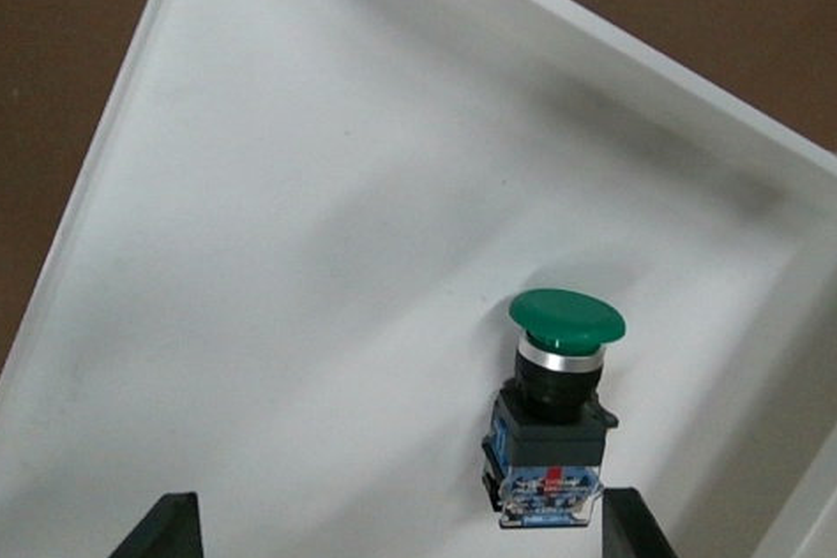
**Robot hand: nearer to the tray at column 398, row 535 or to the green-capped button at column 558, row 391?**
The closer one is the green-capped button.

